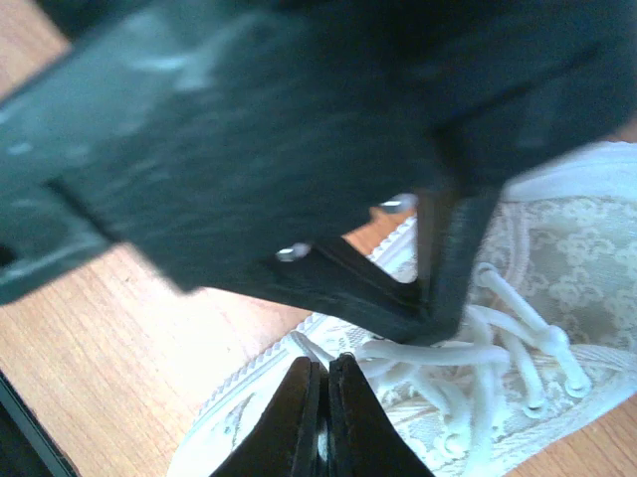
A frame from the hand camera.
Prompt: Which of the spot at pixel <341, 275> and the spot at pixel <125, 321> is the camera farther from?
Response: The spot at pixel <125, 321>

